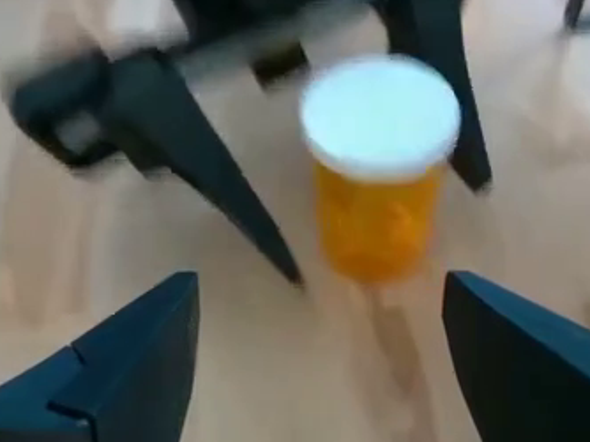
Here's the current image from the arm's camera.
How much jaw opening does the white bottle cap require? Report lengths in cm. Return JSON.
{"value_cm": 4.5}
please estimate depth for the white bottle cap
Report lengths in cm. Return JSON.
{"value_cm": 16.5}
